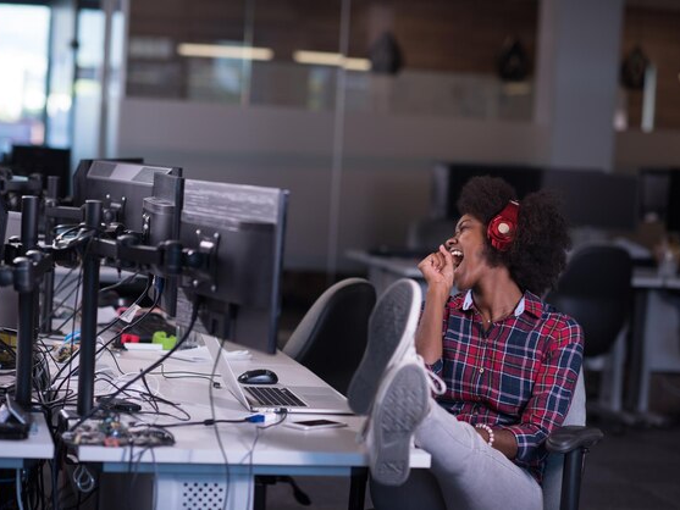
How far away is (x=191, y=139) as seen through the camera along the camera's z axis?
820 centimetres

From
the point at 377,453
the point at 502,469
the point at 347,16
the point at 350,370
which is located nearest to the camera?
the point at 377,453

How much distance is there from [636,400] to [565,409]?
12.5 ft

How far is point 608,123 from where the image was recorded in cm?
859

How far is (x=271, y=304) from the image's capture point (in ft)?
6.87

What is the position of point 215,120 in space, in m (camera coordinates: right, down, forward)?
(-0.92, -0.99, 8.26)

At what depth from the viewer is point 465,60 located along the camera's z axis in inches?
362

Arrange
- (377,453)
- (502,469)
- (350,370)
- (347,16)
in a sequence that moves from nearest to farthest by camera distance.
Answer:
(377,453)
(502,469)
(350,370)
(347,16)

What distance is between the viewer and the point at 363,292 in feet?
11.6

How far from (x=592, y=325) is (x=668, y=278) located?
754mm

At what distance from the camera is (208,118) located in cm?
823

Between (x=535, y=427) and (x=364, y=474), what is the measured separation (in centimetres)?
55

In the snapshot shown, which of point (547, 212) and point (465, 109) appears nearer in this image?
point (547, 212)

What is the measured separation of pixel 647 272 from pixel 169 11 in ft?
12.9

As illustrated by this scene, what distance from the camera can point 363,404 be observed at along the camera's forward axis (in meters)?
2.17

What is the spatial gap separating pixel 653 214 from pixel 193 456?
5797 millimetres

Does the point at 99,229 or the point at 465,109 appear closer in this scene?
the point at 99,229

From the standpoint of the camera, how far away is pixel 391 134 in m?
8.68

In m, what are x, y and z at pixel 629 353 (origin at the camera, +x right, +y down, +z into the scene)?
(1.74, 0.59, 6.78)

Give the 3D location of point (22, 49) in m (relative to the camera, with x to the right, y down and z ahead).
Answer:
(-2.72, -1.76, 9.57)

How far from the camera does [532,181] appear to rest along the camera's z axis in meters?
7.35

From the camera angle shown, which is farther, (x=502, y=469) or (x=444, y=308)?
(x=444, y=308)

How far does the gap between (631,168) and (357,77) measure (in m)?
2.73
